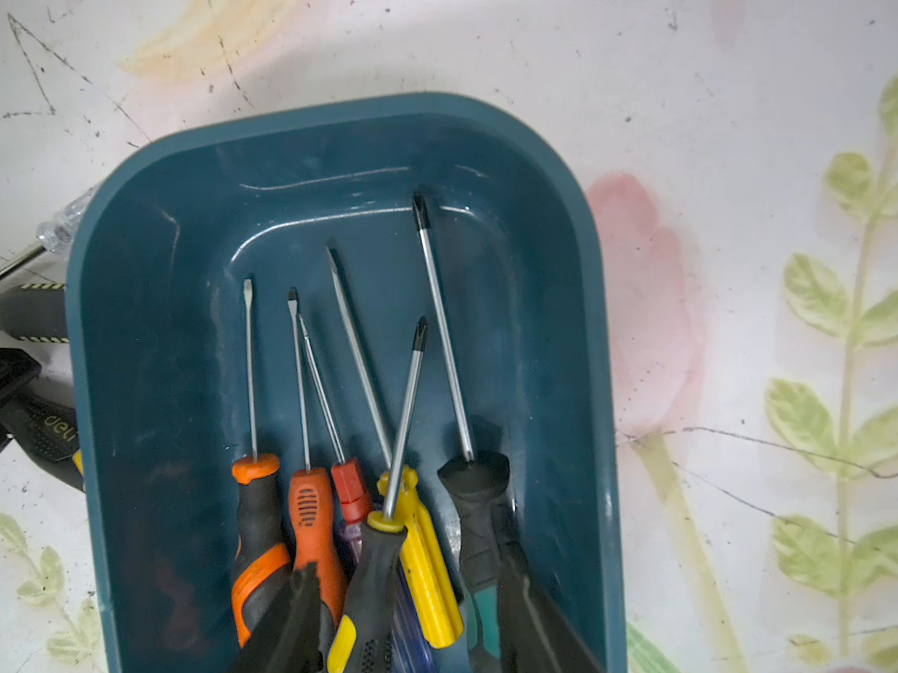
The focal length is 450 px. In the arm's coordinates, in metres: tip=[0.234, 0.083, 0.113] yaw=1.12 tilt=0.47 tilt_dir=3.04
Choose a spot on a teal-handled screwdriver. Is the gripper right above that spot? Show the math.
Teal-handled screwdriver: pixel (474, 473)
Going straight down, the gripper lands at: (441, 472)
Offset right in the picture ~ 0.013 m
Offset up in the picture ~ 0.002 m
Picture right, in the arm's axes = (cos(yaw), sin(yaw)) = (cos(1.12), sin(1.12)) = (0.436, 0.900)
Picture up, in the arm's axes = (-sin(yaw), cos(yaw)) = (-0.900, 0.436)
Move = offset right * picture right + offset up * picture up = 0.013 * (0.436, 0.900) + 0.002 * (-0.900, 0.436) = (0.004, 0.013) m
Target = tip + move = (0.234, 0.083) + (0.004, 0.013) = (0.238, 0.096) m
Length of the move = sqrt(0.004**2 + 0.013**2) = 0.014 m
Lined up (within 0.02 m)? 0.014 < 0.02, so yes
